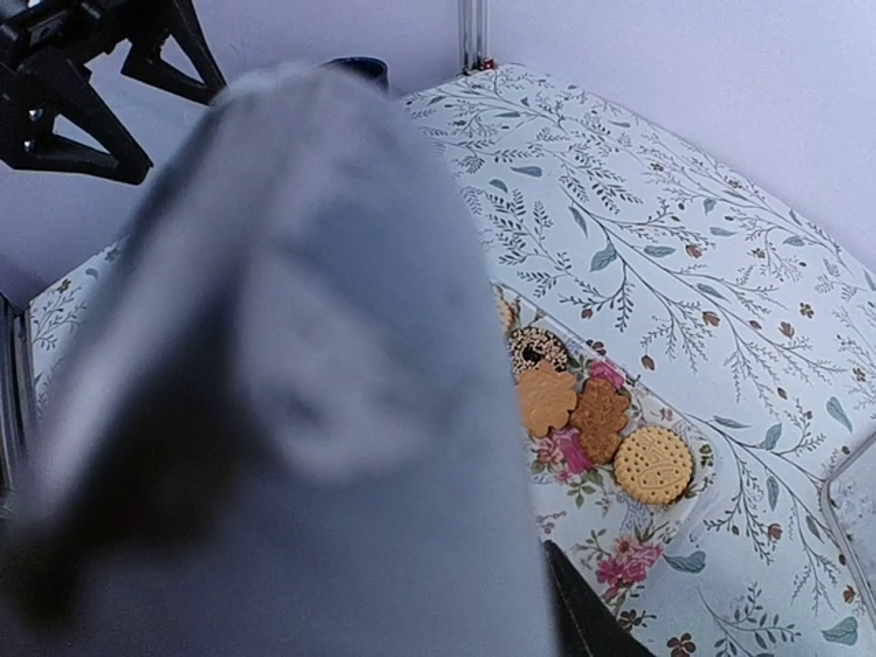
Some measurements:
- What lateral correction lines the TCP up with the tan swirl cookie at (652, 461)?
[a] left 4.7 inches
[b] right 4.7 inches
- b
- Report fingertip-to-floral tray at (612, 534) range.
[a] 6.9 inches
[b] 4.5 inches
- a
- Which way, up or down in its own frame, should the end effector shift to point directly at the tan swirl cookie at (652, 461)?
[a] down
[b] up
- a
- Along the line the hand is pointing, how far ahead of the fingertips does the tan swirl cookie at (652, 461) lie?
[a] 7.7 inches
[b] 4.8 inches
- b
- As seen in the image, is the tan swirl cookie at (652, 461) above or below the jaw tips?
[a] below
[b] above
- b
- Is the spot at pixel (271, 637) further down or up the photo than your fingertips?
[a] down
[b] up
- a
